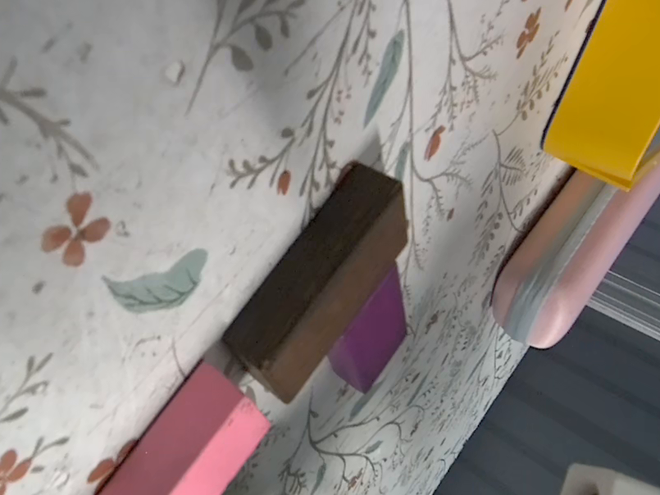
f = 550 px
From the viewpoint of this photo, pixel 650,256 is 79.9 centimetres away.
From pixel 214,20 to pixel 655,81 it is 25.1 centimetres.
The distance from the camera to pixel 621,393 is 82.7 centimetres.
The depth of pixel 655,81 is 28.7 centimetres.
For pixel 126,333 versus pixel 372,132, closer to the camera is pixel 126,333.
The distance from the camera to pixel 485,400 is 68.7 centimetres.
